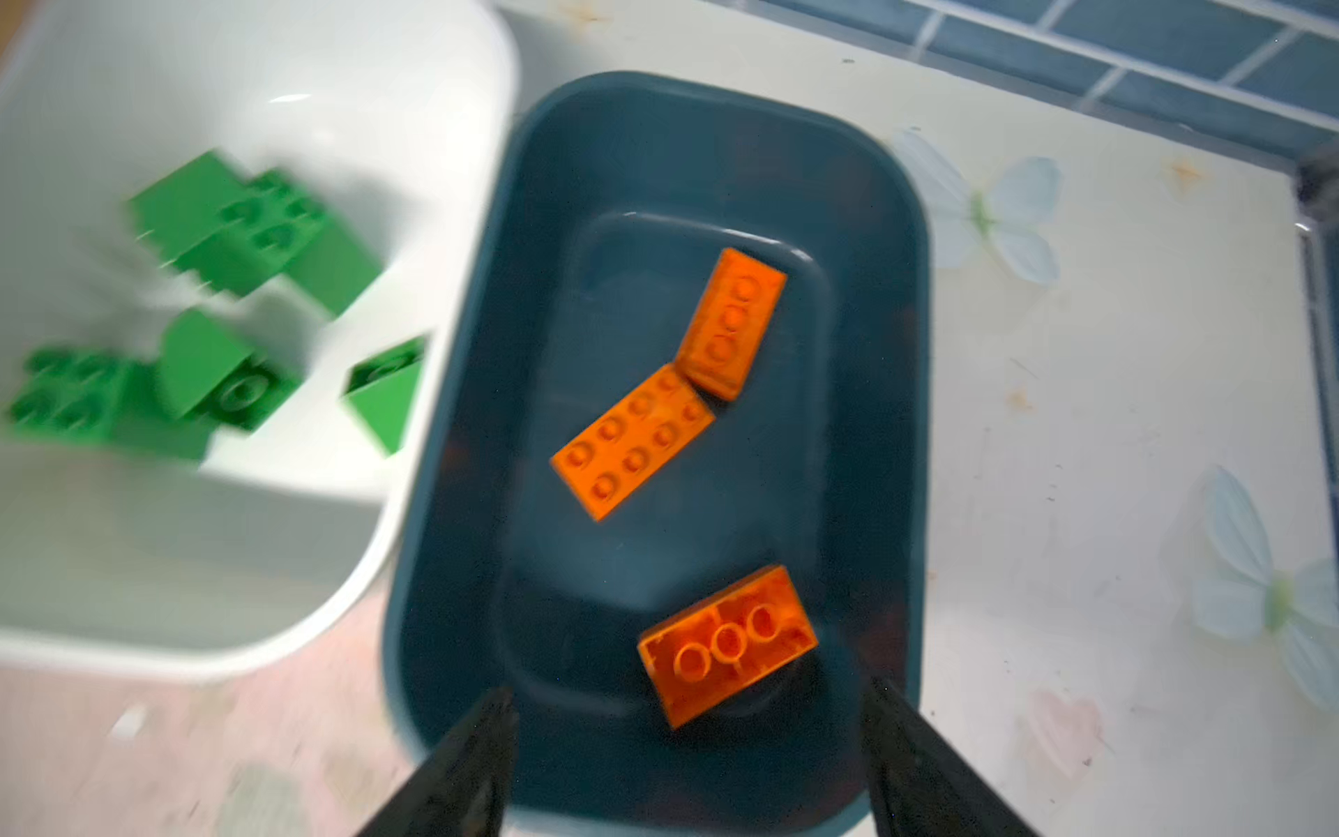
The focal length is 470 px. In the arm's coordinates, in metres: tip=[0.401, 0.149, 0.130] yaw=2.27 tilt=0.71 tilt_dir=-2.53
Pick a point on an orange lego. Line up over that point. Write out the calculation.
Orange lego: pixel (713, 649)
Where the gripper would land: (658, 636)
Offset right in the image ~ 0.022 m
Offset up in the image ~ -0.005 m
Image right, in the arm's axes = (cos(yaw), sin(yaw)) = (cos(2.27), sin(2.27)) = (-0.644, 0.765)
Image up, in the arm's axes = (-sin(yaw), cos(yaw)) = (-0.765, -0.644)
Move = offset right * image right + offset up * image up = 0.022 * (-0.644, 0.765) + (-0.005) * (-0.765, -0.644) = (-0.010, 0.020) m
Target = tip + move = (0.401, 0.149) + (-0.010, 0.020) = (0.391, 0.169) m
Length of the move = sqrt((-0.010)**2 + 0.020**2) = 0.022 m
Lined up before the move (within 0.02 m)? 0.022 >= 0.02, so no
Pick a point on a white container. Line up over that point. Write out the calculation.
White container: pixel (174, 570)
Where the gripper would land: (658, 636)
Offset right in the image ~ -0.194 m
Offset up in the image ~ 0.024 m
Image right, in the arm's axes = (cos(yaw), sin(yaw)) = (cos(2.27), sin(2.27)) = (-0.644, 0.765)
Image up, in the arm's axes = (-sin(yaw), cos(yaw)) = (-0.765, -0.644)
Move = offset right * image right + offset up * image up = -0.194 * (-0.644, 0.765) + 0.024 * (-0.765, -0.644) = (0.107, -0.164) m
Target = tip + move = (0.401, 0.149) + (0.107, -0.164) = (0.508, -0.015) m
Length of the move = sqrt(0.107**2 + (-0.164)**2) = 0.196 m
Lined up before the move (within 0.02 m)? 0.196 >= 0.02, so no
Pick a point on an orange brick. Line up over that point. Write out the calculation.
Orange brick: pixel (736, 306)
Where the gripper would land: (658, 636)
Offset right in the image ~ 0.038 m
Offset up in the image ~ 0.137 m
Image right, in the arm's axes = (cos(yaw), sin(yaw)) = (cos(2.27), sin(2.27)) = (-0.644, 0.765)
Image up, in the arm's axes = (-sin(yaw), cos(yaw)) = (-0.765, -0.644)
Move = offset right * image right + offset up * image up = 0.038 * (-0.644, 0.765) + 0.137 * (-0.765, -0.644) = (-0.129, -0.059) m
Target = tip + move = (0.401, 0.149) + (-0.129, -0.059) = (0.272, 0.090) m
Length of the move = sqrt((-0.129)**2 + (-0.059)**2) = 0.142 m
Lined up before the move (within 0.02 m)? 0.142 >= 0.02, so no
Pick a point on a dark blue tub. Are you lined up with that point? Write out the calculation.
Dark blue tub: pixel (653, 172)
Where the gripper would land: (658, 636)
Offset right in the image ~ -0.003 m
Offset up in the image ~ 0.189 m
Image right, in the arm's axes = (cos(yaw), sin(yaw)) = (cos(2.27), sin(2.27)) = (-0.644, 0.765)
Image up, in the arm's axes = (-sin(yaw), cos(yaw)) = (-0.765, -0.644)
Move = offset right * image right + offset up * image up = -0.003 * (-0.644, 0.765) + 0.189 * (-0.765, -0.644) = (-0.143, -0.124) m
Target = tip + move = (0.401, 0.149) + (-0.143, -0.124) = (0.258, 0.025) m
Length of the move = sqrt((-0.143)**2 + (-0.124)**2) = 0.189 m
Lined up (within 0.02 m)? 0.189 >= 0.02, so no
